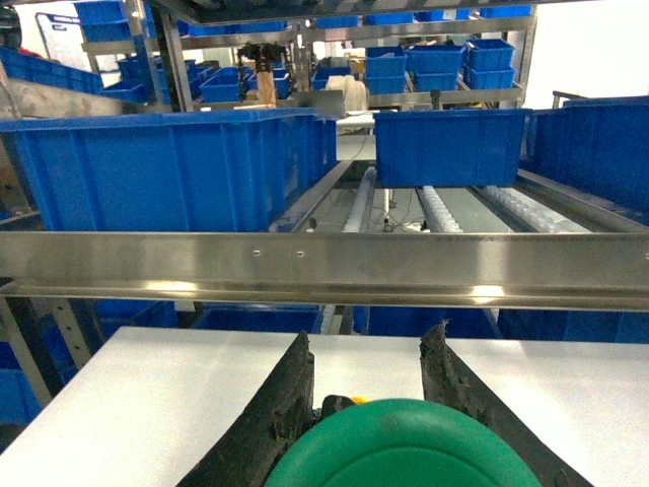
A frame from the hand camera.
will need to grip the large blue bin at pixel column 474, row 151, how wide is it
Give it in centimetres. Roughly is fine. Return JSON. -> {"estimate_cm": 17}
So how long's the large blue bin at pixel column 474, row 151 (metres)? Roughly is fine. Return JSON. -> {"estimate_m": 0.31}
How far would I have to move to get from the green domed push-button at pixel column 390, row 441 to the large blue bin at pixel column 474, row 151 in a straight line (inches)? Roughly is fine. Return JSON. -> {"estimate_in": 37}
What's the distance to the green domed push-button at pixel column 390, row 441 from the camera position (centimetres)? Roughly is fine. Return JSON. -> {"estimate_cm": 6}
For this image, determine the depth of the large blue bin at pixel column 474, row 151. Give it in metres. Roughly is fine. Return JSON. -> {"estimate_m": 0.90}
